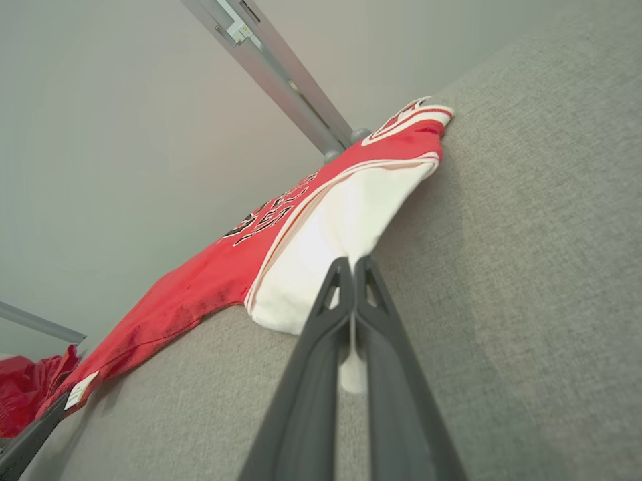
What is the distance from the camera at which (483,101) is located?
0.215 m

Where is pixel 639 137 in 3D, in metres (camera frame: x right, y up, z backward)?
(0.137, 0.045, -0.130)

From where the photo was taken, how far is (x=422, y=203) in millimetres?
191

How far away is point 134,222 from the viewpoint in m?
0.750

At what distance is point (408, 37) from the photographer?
495mm

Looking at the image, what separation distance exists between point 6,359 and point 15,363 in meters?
0.012

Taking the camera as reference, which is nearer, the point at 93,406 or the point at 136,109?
the point at 93,406

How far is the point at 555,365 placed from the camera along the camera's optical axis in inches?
4.16

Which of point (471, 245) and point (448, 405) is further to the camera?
point (471, 245)

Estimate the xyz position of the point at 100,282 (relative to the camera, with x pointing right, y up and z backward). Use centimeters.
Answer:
(-58.0, -11.2, -89.1)

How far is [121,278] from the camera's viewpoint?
2.893 ft

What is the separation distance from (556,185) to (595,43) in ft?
0.377

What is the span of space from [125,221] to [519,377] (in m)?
0.814

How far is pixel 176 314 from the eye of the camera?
0.291m

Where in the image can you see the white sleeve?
(340, 221)

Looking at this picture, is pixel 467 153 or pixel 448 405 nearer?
pixel 448 405

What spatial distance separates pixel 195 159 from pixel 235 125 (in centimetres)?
11.0

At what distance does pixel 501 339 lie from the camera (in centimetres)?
12.1
